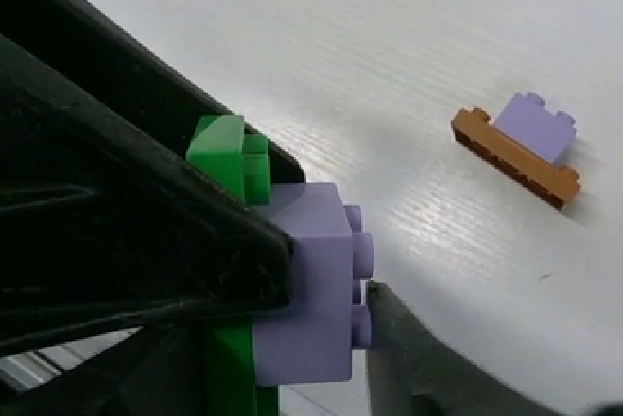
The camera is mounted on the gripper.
<question>Putting the green lego located at column 223, row 370 and the pale purple lego located at column 318, row 285 in a lunchbox without changing their sideways order in the image, on which side does the pale purple lego located at column 318, row 285 end up: right or left? Return JSON.</question>
<answer>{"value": "right"}</answer>
<question>Suppose a robot drags the brown plate located at column 517, row 148 a little to the left. Relative to the image, is that away from the centre or toward the centre? Return JSON.</question>
<answer>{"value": "toward the centre"}</answer>
<question>For the green lego located at column 223, row 370 to have a smaller x coordinate than the pale purple lego located at column 318, row 285, which way must the x-axis increase across the image: left or right? Return JSON.</question>
<answer>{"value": "right"}</answer>
<question>If someone accidentally deleted half the image and the part of the brown plate located at column 517, row 148 survived, which half went, left or right? Return JSON.</question>
<answer>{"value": "left"}</answer>
